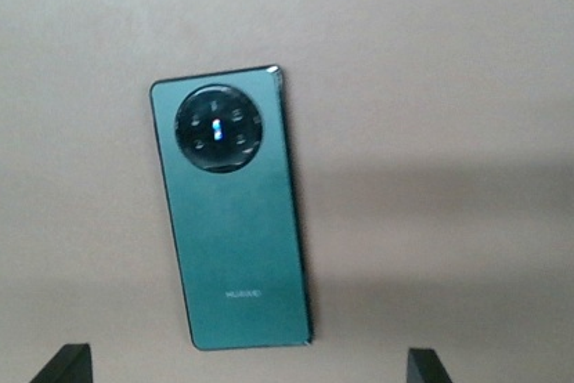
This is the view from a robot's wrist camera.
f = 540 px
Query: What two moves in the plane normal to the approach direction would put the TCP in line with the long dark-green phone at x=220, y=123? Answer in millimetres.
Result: Left 25 mm and up 68 mm
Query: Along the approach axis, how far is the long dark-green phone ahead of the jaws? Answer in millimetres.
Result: 135 mm
